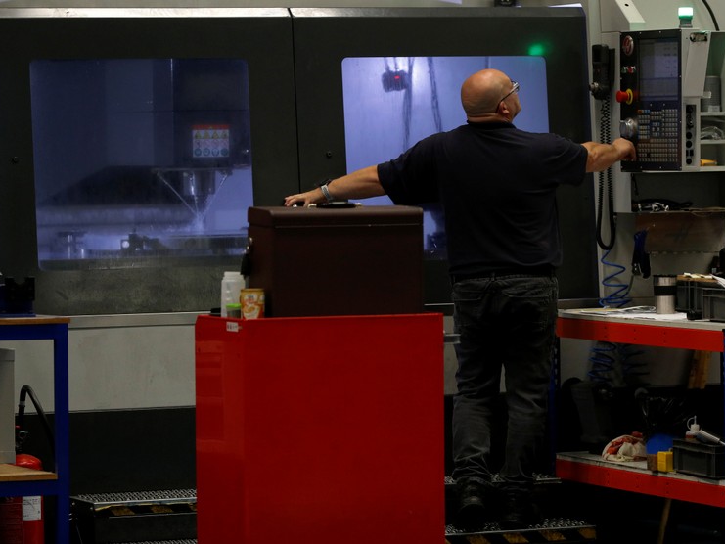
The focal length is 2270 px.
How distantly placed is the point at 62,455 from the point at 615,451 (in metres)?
2.78

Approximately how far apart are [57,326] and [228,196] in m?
2.38

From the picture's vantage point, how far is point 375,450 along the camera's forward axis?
20.7ft

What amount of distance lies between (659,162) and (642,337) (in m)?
1.16

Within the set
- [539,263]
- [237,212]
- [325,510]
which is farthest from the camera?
[237,212]

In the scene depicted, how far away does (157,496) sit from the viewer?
30.3ft

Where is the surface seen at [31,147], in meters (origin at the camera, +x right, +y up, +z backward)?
(-1.38, 0.52, -9.47)

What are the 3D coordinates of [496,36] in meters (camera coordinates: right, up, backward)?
(0.60, 1.05, -10.16)

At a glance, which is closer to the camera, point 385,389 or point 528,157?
point 385,389

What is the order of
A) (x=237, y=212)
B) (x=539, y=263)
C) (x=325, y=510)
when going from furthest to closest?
(x=237, y=212) > (x=539, y=263) > (x=325, y=510)

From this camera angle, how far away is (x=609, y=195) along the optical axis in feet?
33.0

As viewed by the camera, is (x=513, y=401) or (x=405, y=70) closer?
(x=513, y=401)

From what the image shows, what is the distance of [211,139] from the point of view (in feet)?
32.1

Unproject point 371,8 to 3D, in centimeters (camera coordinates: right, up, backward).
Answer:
(4, 116, -1003)

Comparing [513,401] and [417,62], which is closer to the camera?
[513,401]

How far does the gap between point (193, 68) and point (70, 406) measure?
1550mm

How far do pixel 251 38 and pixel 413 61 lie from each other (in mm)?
776

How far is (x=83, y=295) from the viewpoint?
9.53 m

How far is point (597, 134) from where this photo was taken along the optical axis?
33.1ft

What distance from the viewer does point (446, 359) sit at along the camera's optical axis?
10032 millimetres

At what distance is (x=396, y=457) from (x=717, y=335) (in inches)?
84.7

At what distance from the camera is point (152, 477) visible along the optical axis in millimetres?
9514

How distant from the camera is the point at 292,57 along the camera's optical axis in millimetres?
9828
